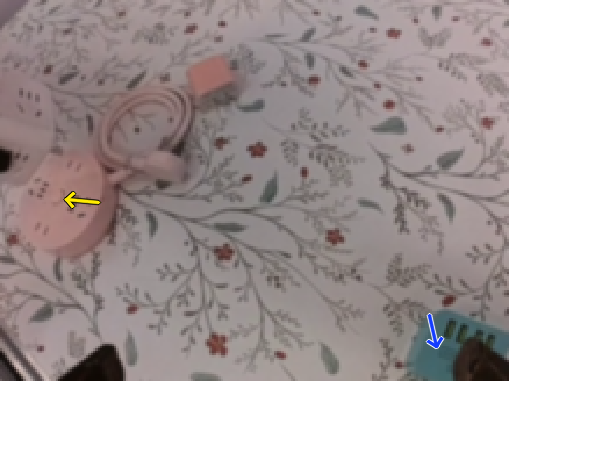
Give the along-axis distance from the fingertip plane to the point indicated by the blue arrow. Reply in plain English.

The axial distance from the jaws to the point indicated by the blue arrow is 91 mm.

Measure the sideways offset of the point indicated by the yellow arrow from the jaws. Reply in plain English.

Lining my fingers up with the point indicated by the yellow arrow takes a sideways move of 194 mm to the left.

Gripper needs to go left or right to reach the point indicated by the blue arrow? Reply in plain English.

Horizontally, the point indicated by the blue arrow is offset from the gripper to the right.

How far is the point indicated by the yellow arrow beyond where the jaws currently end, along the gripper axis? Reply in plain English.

The axial distance from the jaws to the point indicated by the yellow arrow is 210 mm.

